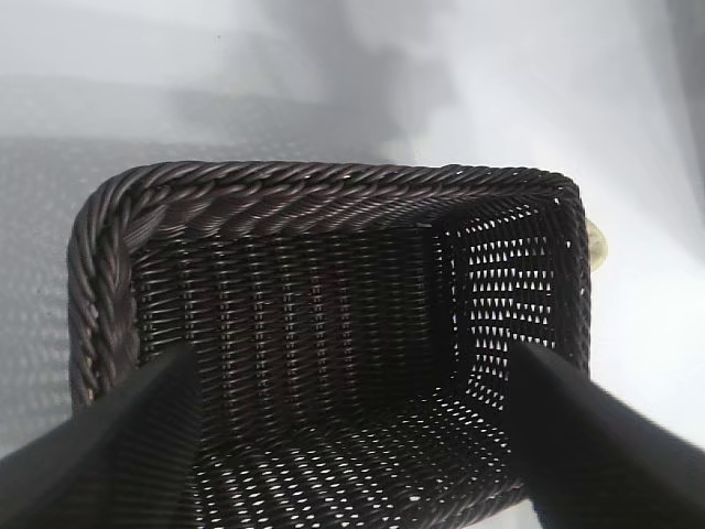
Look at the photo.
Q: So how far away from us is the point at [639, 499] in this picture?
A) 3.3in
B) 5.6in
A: A)
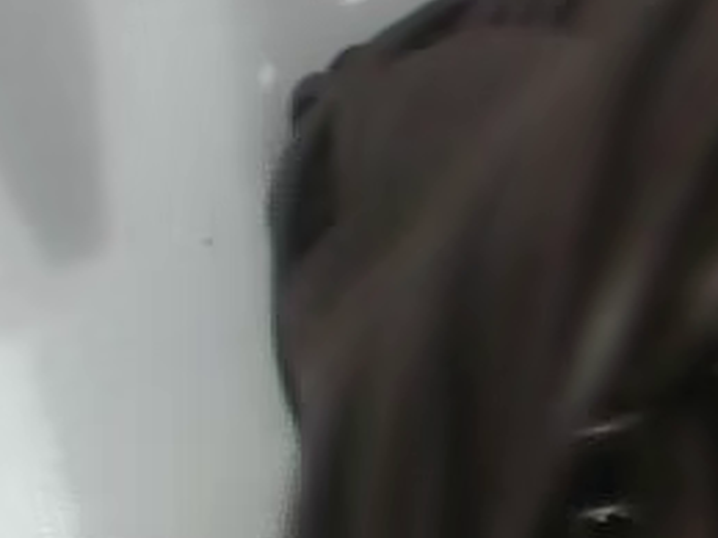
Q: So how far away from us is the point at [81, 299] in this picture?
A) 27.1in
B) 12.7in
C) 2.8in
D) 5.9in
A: D)
